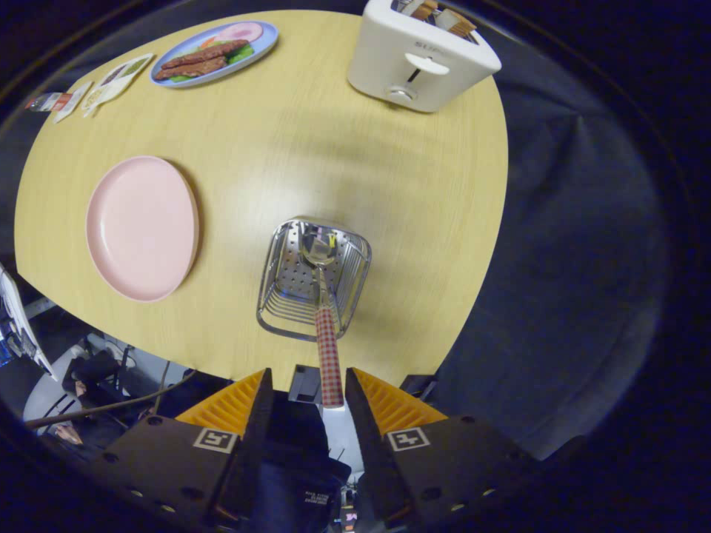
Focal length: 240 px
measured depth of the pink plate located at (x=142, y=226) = 0.21 metres
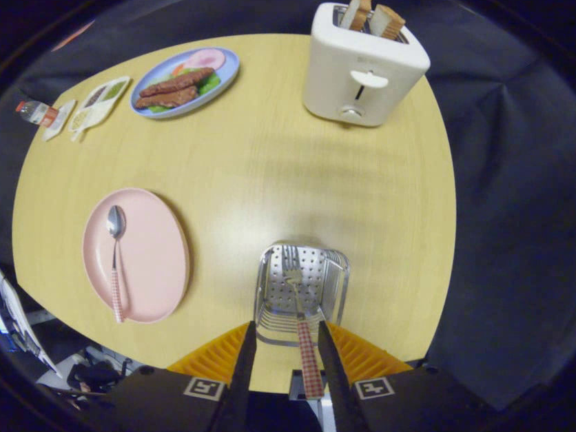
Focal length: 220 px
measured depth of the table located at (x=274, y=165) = 0.29 metres
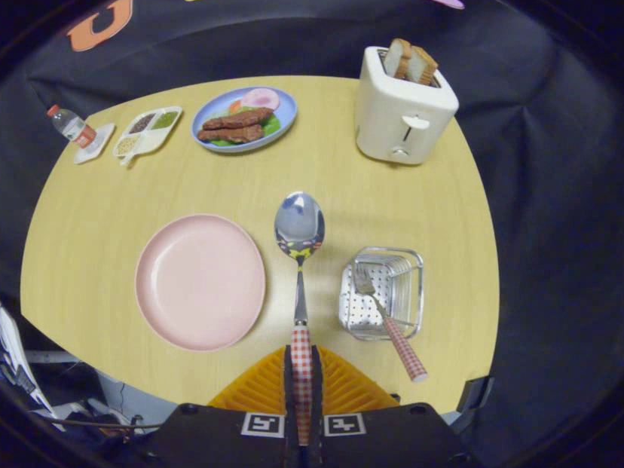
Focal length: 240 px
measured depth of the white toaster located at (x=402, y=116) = 0.26 metres
